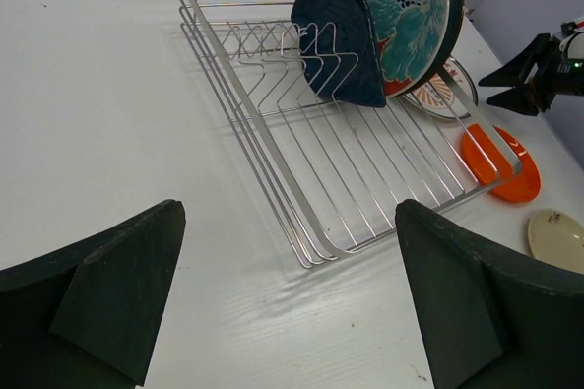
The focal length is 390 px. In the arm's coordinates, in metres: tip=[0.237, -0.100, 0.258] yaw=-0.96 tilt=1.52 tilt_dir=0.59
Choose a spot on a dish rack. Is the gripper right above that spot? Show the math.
Dish rack: at (334, 164)
Spot straight below the gripper: (201, 336)
Gap right in the image ≈ 0.139 m
Gap up in the image ≈ 0.220 m
Image right, in the arm's axes = (cos(yaw), sin(yaw)) = (cos(-0.96), sin(-0.96)) = (0.574, -0.819)
Image up, in the arm's axes = (-sin(yaw), cos(yaw)) = (0.819, 0.574)
Move = gap right × image right + gap up × image up = 0.139 × (0.574, -0.819) + 0.220 × (0.819, 0.574) = (0.260, 0.012) m
New position = tip + move = (0.237, -0.100) + (0.260, 0.012) = (0.497, -0.088) m
Distance to move = √(0.260² + 0.012²) = 0.260 m
Lined up (within 0.02 m)? 0.260 ≥ 0.02, so no
